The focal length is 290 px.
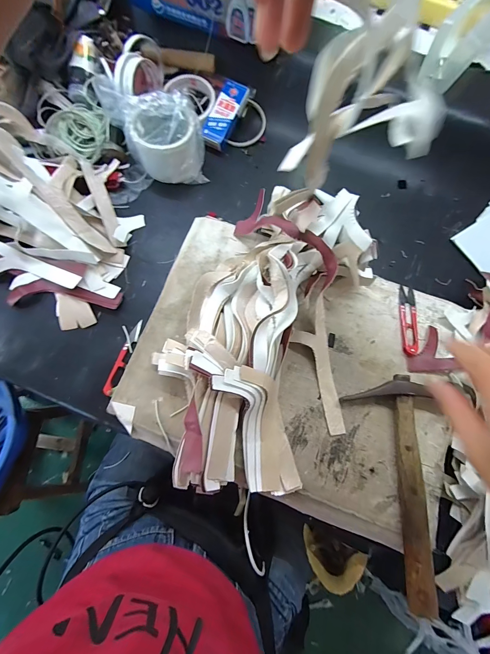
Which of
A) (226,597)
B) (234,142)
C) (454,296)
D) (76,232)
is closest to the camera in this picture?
(226,597)

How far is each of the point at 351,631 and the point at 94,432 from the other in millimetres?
993

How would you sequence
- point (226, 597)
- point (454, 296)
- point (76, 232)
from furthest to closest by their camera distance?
point (454, 296)
point (76, 232)
point (226, 597)

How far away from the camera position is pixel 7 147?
385 millimetres

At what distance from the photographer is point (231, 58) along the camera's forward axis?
472mm

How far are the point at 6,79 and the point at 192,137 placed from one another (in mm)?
316

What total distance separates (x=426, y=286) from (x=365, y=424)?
0.238 m

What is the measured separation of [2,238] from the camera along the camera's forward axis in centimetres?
41.7

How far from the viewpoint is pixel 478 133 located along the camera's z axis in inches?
18.22

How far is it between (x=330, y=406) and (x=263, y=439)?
93 millimetres

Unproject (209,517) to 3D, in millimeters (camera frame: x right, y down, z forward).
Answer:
(-49, 266, 408)

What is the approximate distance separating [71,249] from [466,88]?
2.443 ft

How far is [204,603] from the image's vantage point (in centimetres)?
28.0

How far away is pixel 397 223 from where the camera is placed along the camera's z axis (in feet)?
1.572

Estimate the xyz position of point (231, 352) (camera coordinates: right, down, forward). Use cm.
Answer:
(-1.5, 2.9, 32.6)

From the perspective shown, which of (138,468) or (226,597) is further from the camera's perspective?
(138,468)

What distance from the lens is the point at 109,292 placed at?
407mm

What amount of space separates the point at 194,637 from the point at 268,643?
0.272 m

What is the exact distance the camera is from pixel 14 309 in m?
0.395

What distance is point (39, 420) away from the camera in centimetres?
59.2

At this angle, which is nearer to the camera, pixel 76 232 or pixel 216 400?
pixel 216 400

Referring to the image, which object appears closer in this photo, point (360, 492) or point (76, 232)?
point (360, 492)

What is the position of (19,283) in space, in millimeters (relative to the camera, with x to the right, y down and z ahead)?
(-312, -60, 403)
